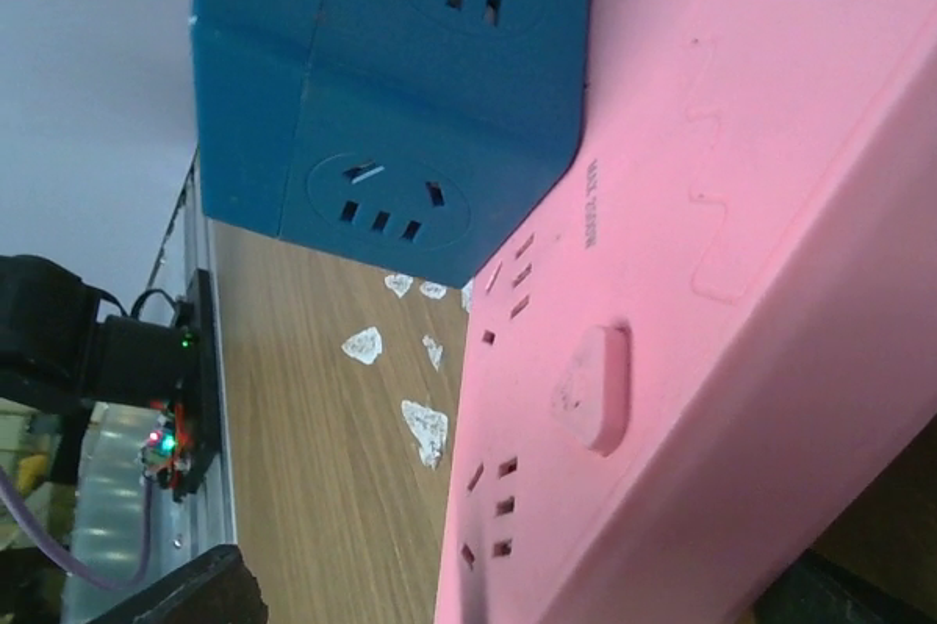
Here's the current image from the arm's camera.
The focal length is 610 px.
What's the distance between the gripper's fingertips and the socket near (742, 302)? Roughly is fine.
0.06 meters
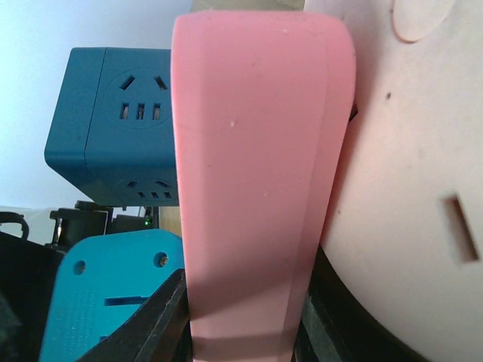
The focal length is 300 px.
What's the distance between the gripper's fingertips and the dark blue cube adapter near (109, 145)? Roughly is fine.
0.07 meters
